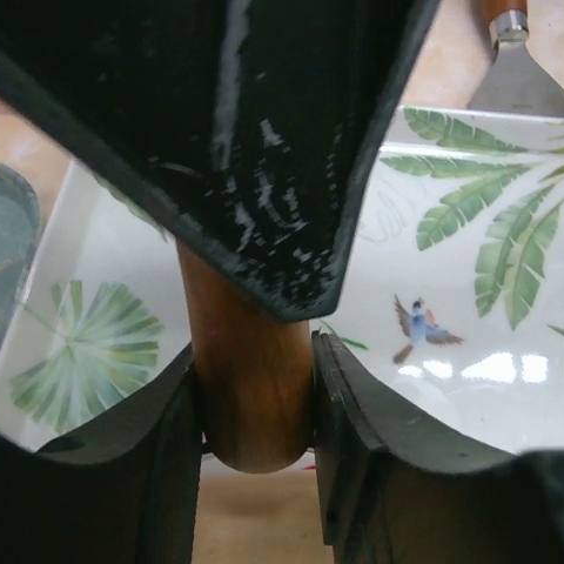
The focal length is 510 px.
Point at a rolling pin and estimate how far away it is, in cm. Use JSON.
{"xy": [235, 316], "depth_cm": 10.0}
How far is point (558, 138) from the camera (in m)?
0.250
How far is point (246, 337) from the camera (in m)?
0.102
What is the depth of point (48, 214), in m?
0.264
